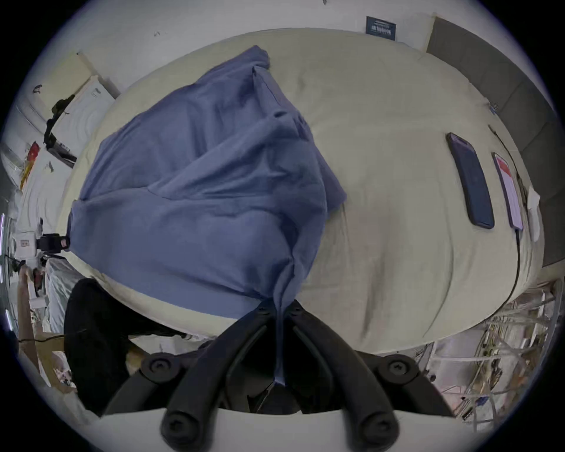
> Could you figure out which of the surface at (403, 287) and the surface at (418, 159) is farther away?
The surface at (418, 159).
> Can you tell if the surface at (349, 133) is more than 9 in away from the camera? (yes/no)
No.
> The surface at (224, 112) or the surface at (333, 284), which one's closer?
The surface at (333, 284).
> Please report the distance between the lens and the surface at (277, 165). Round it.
Approximately 5 in.
